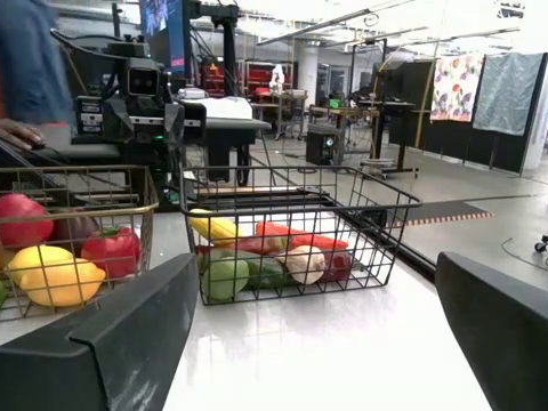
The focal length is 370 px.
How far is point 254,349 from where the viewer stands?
0.365 m

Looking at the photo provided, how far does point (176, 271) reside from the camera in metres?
0.093

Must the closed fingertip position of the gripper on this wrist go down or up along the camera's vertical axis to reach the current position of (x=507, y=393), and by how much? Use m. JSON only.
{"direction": "down", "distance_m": 0.020}

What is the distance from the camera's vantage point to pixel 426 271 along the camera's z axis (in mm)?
531

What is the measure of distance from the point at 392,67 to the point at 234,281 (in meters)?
4.743

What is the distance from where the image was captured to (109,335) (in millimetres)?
64

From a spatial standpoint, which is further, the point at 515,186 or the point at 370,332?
the point at 515,186

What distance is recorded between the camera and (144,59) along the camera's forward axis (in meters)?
0.574

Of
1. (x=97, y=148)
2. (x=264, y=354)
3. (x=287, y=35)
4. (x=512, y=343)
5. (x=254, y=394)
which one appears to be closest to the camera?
(x=512, y=343)

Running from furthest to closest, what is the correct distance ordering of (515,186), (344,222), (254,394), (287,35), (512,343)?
(287,35), (515,186), (344,222), (254,394), (512,343)

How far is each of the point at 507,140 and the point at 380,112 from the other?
6.494 feet

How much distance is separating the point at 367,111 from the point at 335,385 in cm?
454.7

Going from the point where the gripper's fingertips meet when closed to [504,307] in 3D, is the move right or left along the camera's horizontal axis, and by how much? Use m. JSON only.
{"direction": "right", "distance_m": 0.035}

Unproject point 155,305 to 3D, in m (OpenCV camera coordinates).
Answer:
(-0.025, 0.021, 0.080)

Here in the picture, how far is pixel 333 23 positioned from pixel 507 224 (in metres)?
3.523

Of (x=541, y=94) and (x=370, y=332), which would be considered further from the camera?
(x=541, y=94)

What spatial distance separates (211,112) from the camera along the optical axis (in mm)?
1145

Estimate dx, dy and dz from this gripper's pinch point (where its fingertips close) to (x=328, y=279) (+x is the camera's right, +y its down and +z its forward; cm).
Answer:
(5.8, 7.7, 38.0)

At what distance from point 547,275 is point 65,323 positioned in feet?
9.495

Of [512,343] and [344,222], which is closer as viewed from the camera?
[512,343]

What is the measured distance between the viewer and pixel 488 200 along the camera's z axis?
383.0 centimetres

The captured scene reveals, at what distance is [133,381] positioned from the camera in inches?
2.82

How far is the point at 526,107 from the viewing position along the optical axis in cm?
466.6

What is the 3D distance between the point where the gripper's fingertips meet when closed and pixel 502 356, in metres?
0.049

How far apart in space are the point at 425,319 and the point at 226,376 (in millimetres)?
236

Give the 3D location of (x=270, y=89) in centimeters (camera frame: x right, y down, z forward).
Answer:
(-5.4, -162.2, 522.9)

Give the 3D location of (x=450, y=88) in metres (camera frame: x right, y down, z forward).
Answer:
(2.512, -1.667, 5.229)
